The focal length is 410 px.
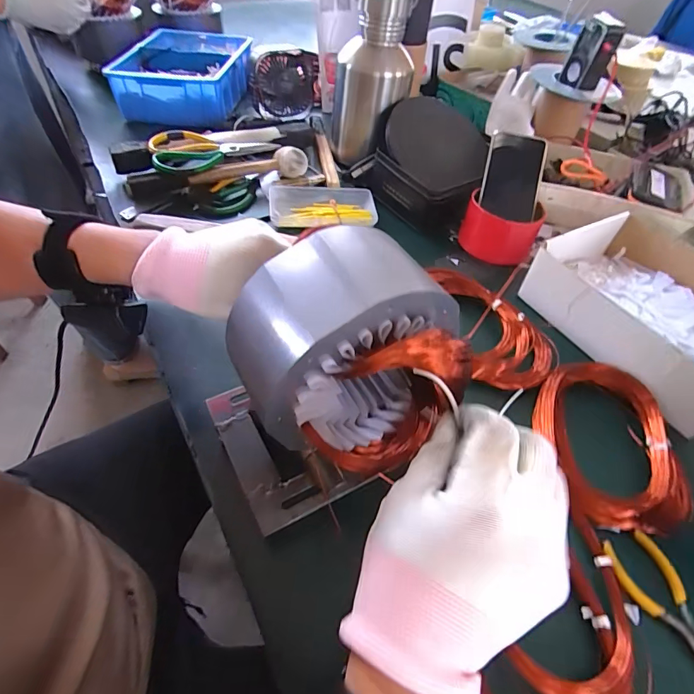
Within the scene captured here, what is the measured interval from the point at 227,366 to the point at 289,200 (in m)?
0.321

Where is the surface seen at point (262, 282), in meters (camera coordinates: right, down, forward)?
(-0.054, -0.041, 0.268)

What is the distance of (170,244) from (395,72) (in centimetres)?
50.2

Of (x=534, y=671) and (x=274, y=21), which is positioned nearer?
(x=534, y=671)

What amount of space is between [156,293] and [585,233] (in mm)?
506

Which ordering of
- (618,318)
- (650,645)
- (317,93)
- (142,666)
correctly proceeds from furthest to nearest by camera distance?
(317,93), (618,318), (142,666), (650,645)

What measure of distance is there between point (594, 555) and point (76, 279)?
474 mm

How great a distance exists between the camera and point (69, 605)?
0.955 feet

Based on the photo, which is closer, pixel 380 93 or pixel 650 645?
pixel 650 645

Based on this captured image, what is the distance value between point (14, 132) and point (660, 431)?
1.157m

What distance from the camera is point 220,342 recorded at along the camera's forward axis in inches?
17.98

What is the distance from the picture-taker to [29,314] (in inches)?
59.03

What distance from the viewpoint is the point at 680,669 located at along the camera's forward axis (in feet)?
0.964

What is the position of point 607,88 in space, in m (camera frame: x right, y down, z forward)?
(0.416, -0.412, 0.661)

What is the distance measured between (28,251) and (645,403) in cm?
55.4

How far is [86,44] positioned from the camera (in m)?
0.893

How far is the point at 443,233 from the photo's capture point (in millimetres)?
635

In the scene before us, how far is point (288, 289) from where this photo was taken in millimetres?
268

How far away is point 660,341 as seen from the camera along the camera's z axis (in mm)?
399

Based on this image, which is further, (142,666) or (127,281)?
(142,666)

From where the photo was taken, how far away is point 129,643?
1.161ft

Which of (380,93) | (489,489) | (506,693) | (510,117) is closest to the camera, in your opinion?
(489,489)

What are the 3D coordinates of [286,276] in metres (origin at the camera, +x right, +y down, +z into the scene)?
(-0.039, -0.045, 0.265)
